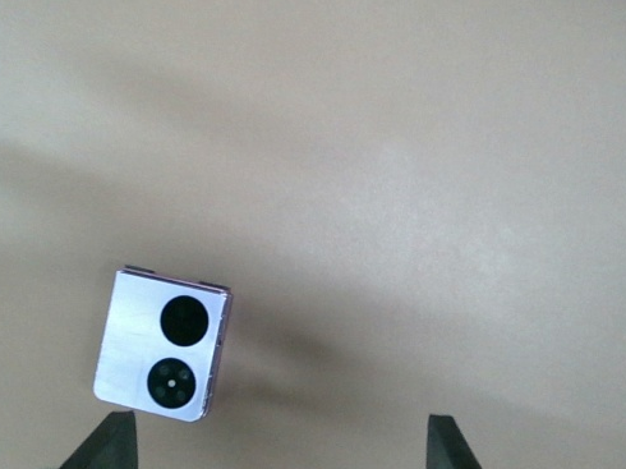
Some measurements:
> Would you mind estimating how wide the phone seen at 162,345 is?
7.6 cm
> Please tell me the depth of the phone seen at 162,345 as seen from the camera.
31.3 cm
